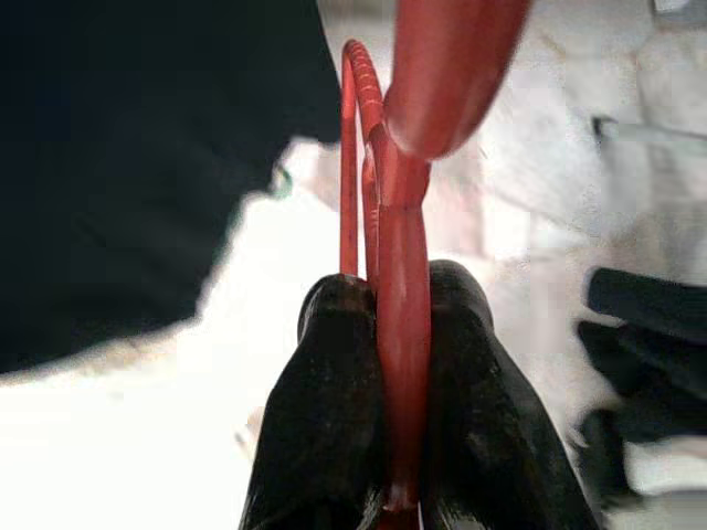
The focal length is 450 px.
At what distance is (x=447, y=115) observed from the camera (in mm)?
62

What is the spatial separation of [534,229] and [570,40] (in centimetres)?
34.4

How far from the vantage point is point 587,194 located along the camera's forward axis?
693mm

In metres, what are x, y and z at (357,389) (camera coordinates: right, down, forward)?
(0.000, 0.017, 0.060)

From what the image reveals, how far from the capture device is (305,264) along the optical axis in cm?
68.5

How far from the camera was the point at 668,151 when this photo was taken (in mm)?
718

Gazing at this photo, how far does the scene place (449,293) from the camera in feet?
0.25

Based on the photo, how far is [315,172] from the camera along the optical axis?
708 mm

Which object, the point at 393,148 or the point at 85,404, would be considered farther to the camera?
the point at 85,404

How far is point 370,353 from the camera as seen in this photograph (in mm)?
66

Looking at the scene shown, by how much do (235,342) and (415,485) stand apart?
643 millimetres

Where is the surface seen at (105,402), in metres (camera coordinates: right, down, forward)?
(-0.381, 0.209, 0.671)

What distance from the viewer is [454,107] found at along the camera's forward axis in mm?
61

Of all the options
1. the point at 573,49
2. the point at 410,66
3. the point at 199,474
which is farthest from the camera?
the point at 573,49

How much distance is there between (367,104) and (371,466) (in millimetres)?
76

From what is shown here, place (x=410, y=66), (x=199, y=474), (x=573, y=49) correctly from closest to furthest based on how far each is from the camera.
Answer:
1. (x=410, y=66)
2. (x=199, y=474)
3. (x=573, y=49)

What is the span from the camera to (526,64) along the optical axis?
0.74 m

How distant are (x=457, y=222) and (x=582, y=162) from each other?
0.728 ft

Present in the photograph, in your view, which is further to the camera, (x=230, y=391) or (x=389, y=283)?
(x=230, y=391)

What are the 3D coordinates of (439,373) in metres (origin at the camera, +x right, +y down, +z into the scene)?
(0.011, 0.016, 0.063)

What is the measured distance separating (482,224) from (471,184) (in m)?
0.07

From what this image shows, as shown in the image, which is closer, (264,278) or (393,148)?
(393,148)

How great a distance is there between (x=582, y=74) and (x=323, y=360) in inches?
33.06
